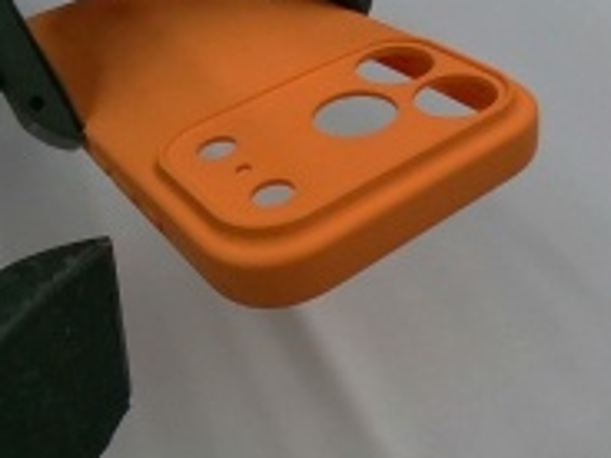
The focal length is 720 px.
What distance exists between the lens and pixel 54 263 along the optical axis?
83 mm

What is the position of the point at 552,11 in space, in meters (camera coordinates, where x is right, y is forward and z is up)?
(0.149, 0.416, 0.131)

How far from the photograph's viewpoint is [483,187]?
134mm

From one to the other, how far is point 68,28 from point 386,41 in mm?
90

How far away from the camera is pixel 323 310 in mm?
250

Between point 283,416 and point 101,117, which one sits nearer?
point 101,117

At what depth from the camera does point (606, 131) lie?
0.331 metres

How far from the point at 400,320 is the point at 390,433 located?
0.044 metres

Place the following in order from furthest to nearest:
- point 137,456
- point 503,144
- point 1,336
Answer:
point 137,456
point 503,144
point 1,336

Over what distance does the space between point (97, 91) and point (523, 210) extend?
0.181 metres

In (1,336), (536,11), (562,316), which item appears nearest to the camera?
(1,336)

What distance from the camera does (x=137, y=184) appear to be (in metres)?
0.139

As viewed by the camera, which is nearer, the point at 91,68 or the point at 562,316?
the point at 91,68

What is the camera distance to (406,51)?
0.161 m

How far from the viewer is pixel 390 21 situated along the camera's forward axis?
15.56 inches

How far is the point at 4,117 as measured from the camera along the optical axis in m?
0.319

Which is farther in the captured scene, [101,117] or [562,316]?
[562,316]

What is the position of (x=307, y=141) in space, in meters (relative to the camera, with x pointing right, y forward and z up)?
(0.001, 0.137, 0.017)

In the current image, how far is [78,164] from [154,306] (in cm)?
8.2

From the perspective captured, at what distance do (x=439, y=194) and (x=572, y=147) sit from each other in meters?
0.218

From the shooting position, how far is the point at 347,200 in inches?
4.82

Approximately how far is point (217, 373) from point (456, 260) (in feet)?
0.317

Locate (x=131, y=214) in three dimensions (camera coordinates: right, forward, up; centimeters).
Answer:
(-6.4, 28.1, 0.6)
